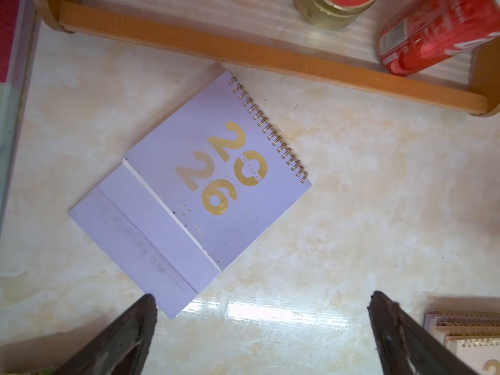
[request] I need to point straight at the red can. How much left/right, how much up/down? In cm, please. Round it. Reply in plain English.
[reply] Move the gripper 15 cm to the right and 12 cm up.
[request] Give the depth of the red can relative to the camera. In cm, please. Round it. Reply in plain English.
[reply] 18 cm from the camera.
